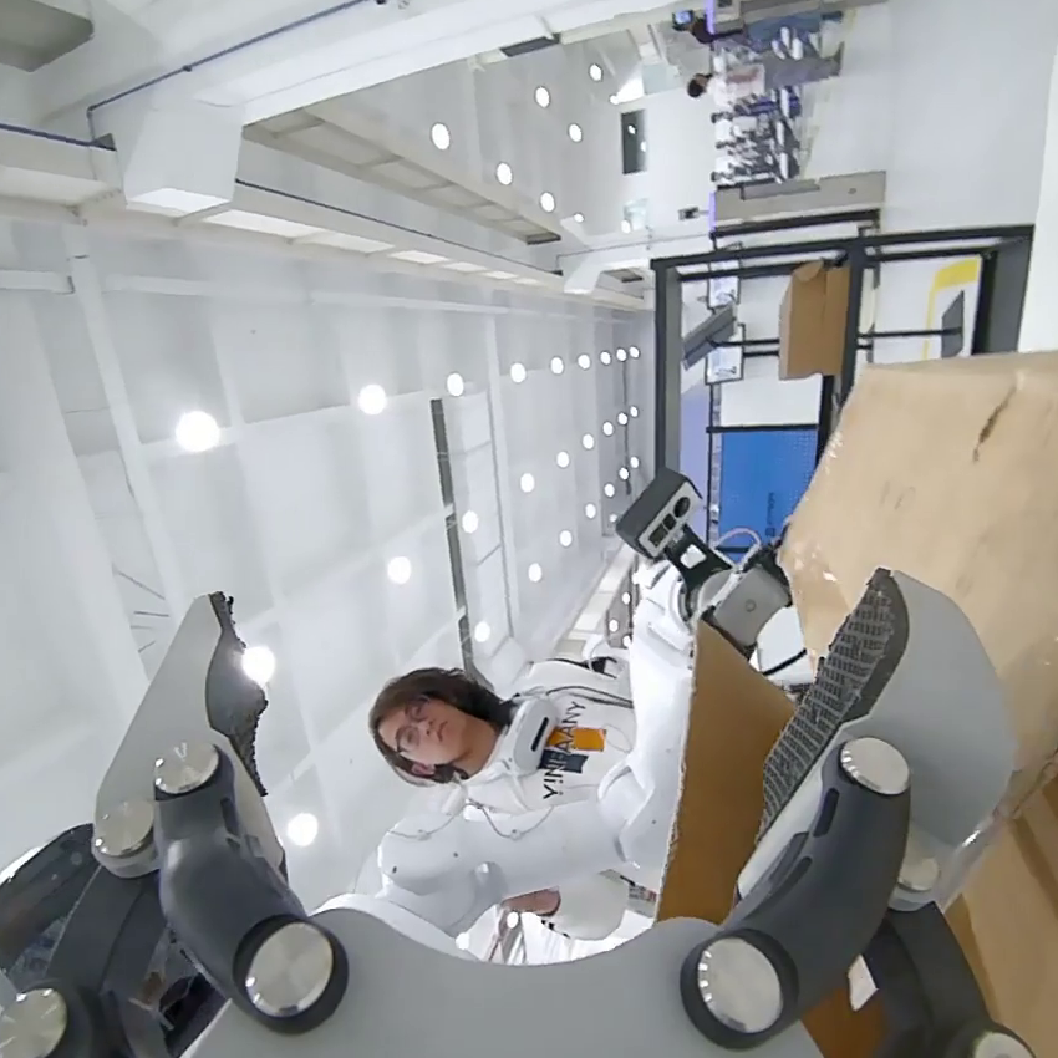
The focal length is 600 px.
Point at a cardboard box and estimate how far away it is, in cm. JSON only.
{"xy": [815, 300], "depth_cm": 120.6}
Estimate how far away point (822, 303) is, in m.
1.206
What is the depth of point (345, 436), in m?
4.319
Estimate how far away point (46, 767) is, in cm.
288.7
